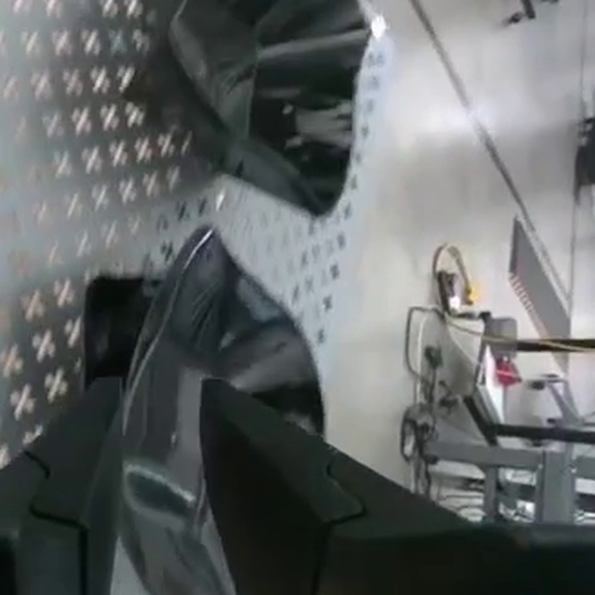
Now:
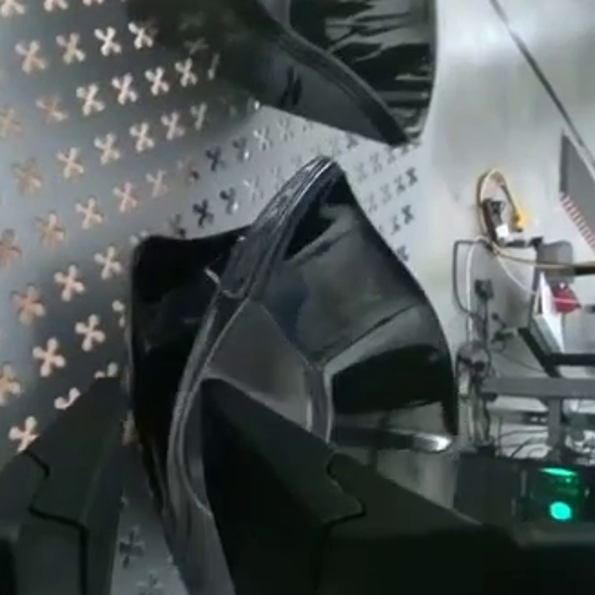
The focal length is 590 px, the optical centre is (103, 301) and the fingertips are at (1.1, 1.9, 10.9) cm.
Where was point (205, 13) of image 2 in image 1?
[180, 103]
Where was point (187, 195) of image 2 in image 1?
[157, 237]
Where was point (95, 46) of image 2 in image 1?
[99, 121]
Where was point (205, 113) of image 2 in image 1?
[178, 175]
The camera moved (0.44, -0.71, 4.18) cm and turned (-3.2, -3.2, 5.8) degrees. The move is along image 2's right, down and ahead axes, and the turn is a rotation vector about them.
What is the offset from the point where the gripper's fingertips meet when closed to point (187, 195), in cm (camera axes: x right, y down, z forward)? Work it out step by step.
Same point in image 1: (157, 237)
Lens distortion: small
Without the rotation = (157, 237) rotated by (3.2, 3.2, -5.8) degrees = (182, 196)
Disparity in x = 182 - 187 = -5 px, too small to triangulate
Estimated depth ≈ 14.5 cm
Right of the camera = (x - centre x) × depth / focal length = (187 - 103) × 14.5 / 590 = 2.1 cm
Down from the camera = (y - centre y) × depth / focal length = (195 - 301) × 14.5 / 590 = -2.6 cm
From the fingertips = (right, down, depth) - fingertips = (2.1, -2.6, 14.5) - (1.1, 1.9, 10.9) = (1.0, -4.5, 3.6) cm
Between the fingers? no
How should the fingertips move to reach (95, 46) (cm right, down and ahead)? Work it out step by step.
Same point in image 1: (99, 121)
Lens distortion: small
Without the rotation = (99, 121) rotated by (3.2, 3.2, -5.8) degrees = (112, 84)
Disparity in y = 84 - 46 = 38 px
Pixels from centre = 84 - 301 = -217 px
Depth = (focal length × move down - pixels from centre × move ahead) / disparity = (590 × (-0.71) - (-217) × 4.18) / 38 = (-418.9 - (-907.06)) / 38 = 488.16 / 38 = 12.8 cm
Right of the camera = (x - centre x) × depth / focal length = (95 - 103) × 12.8 / 590 = -0.2 cm
Down from the camera = (y - centre y) × depth / focal length = (46 - 301) × 12.8 / 590 = -5.5 cm
From the fingertips = (right, down, depth) - fingertips = (-0.2, -5.5, 12.8) - (1.1, 1.9, 10.9) = (-1.3, -7.4, 1.9) cm
Between the fingers? no
